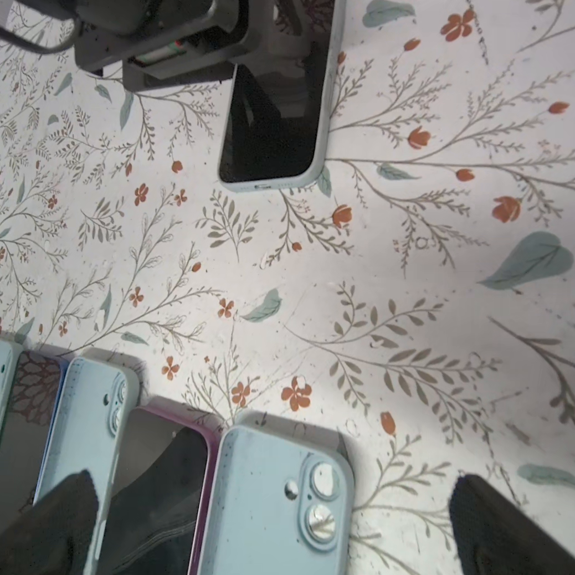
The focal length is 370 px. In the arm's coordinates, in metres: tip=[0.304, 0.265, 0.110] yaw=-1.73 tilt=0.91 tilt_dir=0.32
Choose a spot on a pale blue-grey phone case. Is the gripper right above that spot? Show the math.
Pale blue-grey phone case: at (270, 574)
Spot straight below the gripper: (378, 457)
Gap right in the picture ≈ -0.059 m
Gap up in the picture ≈ -0.053 m
Picture right, in the arm's axes = (cos(yaw), sin(yaw)) = (cos(-1.73), sin(-1.73)) = (-0.159, -0.987)
Picture up, in the arm's axes = (-sin(yaw), cos(yaw)) = (0.987, -0.159)
Move = gap right * picture right + gap up * picture up = -0.059 * (-0.159, -0.987) + (-0.053) * (0.987, -0.159) = (-0.043, 0.067) m
Goal = tip + move = (0.304, 0.265) + (-0.043, 0.067) = (0.261, 0.332) m
Length of the move = sqrt((-0.043)^2 + 0.067^2) = 0.080 m
Lined up (within 0.02 m)? 0.080 >= 0.02, so no
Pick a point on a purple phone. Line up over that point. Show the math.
Purple phone: at (167, 453)
Spot straight below the gripper: (378, 457)
Gap right in the picture ≈ -0.122 m
Gap up in the picture ≈ -0.002 m
Picture right, in the arm's axes = (cos(yaw), sin(yaw)) = (cos(-1.73), sin(-1.73)) = (-0.159, -0.987)
Picture up, in the arm's axes = (-sin(yaw), cos(yaw)) = (0.987, -0.159)
Move = gap right * picture right + gap up * picture up = -0.122 * (-0.159, -0.987) + (-0.002) * (0.987, -0.159) = (0.017, 0.121) m
Goal = tip + move = (0.304, 0.265) + (0.017, 0.121) = (0.321, 0.386) m
Length of the move = sqrt(0.017^2 + 0.121^2) = 0.122 m
Already lined up (within 0.02 m)? 0.122 >= 0.02, so no
